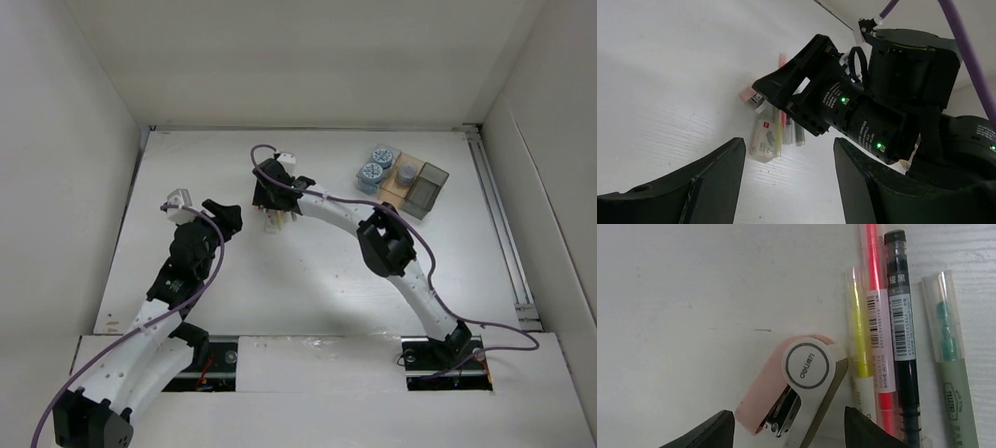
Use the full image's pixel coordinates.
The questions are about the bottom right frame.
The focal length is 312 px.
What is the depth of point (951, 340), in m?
0.132
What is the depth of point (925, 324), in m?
0.141
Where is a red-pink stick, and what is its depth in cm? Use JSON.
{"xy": [876, 295], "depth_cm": 14.2}
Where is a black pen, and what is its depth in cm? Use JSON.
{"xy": [902, 342], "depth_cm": 14.1}
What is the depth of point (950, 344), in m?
0.132
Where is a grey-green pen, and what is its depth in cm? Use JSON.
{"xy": [956, 389], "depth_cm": 13.3}
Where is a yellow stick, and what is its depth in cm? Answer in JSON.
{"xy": [859, 334], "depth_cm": 14.8}
